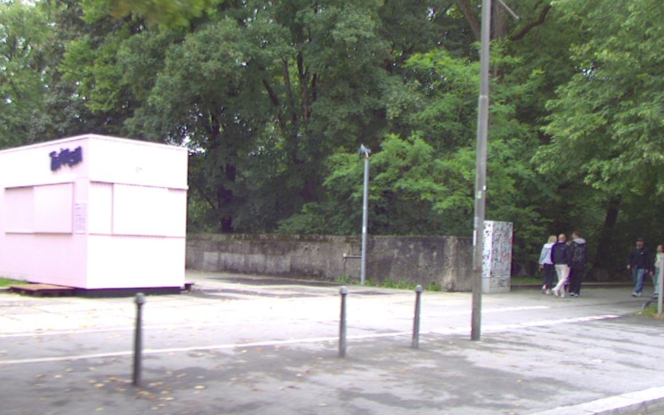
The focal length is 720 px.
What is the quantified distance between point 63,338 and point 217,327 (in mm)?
2397

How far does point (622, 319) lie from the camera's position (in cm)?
1579

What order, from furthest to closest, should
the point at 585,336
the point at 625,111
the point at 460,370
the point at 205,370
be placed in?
the point at 625,111 > the point at 585,336 > the point at 460,370 > the point at 205,370

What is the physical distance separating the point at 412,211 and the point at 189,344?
21393 mm

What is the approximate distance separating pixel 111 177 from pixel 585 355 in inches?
353

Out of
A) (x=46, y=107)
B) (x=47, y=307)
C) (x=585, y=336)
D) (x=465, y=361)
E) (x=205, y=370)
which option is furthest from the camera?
(x=46, y=107)

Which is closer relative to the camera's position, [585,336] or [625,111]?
[585,336]

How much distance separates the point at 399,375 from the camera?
795 cm

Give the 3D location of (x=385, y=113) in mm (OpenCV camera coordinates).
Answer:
(1702, -3010, 25290)

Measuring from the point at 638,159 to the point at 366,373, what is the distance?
12352 mm

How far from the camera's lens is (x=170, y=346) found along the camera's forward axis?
8663 millimetres

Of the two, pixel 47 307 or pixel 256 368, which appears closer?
pixel 256 368

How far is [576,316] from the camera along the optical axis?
15.8 m

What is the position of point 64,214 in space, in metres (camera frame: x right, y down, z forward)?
(-5.47, 0.11, 14.22)

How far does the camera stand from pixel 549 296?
20667mm

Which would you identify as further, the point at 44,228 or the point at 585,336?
the point at 44,228

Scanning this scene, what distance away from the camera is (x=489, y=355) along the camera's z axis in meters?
9.77

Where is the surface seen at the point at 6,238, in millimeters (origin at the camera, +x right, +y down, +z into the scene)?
(-7558, 658, 15931)

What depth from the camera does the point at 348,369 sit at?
7990 mm

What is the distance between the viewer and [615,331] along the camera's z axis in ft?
44.6

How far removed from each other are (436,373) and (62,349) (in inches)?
167

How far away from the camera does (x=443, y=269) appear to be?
816 inches

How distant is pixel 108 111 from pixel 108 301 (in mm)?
24127
